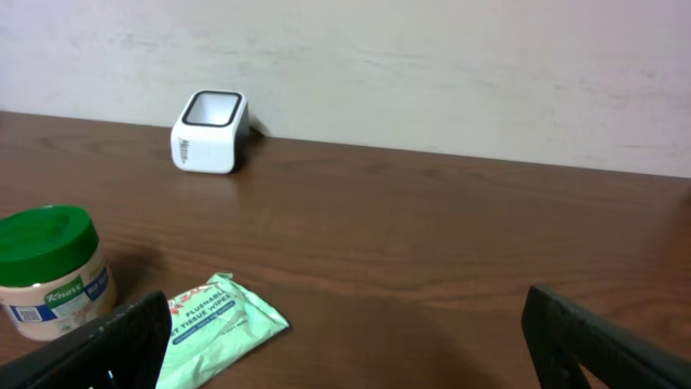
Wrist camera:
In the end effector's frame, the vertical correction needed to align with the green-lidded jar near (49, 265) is 6 cm down.
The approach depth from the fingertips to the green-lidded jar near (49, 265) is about 11 cm.
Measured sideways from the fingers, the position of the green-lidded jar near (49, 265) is 19 cm to the left.
